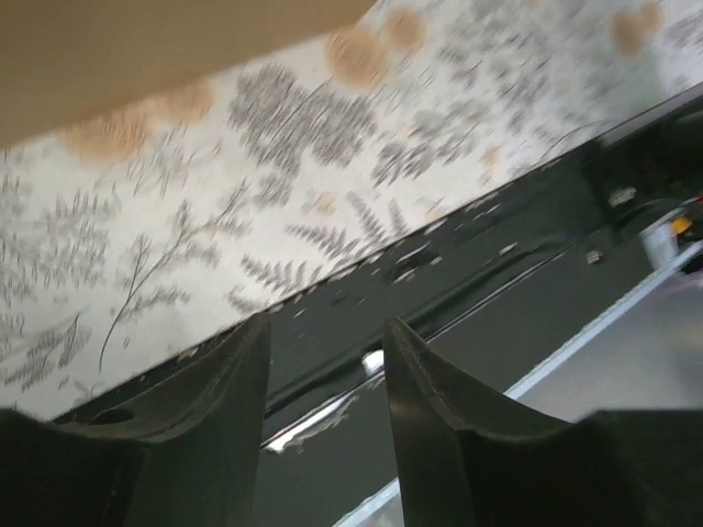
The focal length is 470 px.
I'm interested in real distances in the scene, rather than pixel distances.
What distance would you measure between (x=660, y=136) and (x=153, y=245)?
38.3 cm

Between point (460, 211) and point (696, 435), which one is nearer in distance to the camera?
point (696, 435)

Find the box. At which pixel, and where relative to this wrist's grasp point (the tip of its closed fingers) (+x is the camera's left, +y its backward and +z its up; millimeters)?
(110,56), offset (83, -25, 98)

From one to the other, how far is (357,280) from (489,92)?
16.5 centimetres

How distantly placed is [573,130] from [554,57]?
56mm

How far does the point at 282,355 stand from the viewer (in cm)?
24.4

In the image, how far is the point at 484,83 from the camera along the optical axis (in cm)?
32.3

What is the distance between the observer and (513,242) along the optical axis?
32.0cm

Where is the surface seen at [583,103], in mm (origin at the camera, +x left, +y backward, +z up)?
(-178, -366, 122)

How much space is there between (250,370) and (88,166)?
6.14 inches

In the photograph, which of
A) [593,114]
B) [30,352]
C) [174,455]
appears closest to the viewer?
[174,455]

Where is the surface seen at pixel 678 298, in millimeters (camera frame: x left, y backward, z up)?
(-270, -395, -29)

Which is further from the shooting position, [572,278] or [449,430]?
[572,278]

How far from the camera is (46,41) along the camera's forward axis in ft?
0.479

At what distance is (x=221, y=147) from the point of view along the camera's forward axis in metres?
0.239

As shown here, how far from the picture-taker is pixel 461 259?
0.984ft

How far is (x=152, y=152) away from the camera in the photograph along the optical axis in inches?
8.83

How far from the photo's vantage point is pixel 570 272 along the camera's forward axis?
1.115ft
